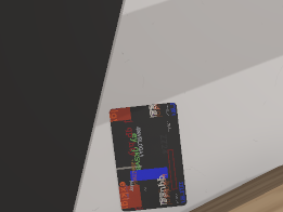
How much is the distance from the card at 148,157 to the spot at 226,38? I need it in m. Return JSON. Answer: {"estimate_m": 0.114}
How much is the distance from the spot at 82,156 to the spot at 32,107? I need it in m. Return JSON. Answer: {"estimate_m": 0.167}
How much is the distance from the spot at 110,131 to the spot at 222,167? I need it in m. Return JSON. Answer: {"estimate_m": 0.096}
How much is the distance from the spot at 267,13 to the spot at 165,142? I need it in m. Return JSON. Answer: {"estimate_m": 0.129}
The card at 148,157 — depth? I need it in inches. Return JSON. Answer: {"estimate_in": 16.7}
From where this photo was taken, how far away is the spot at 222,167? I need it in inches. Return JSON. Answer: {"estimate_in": 16.7}
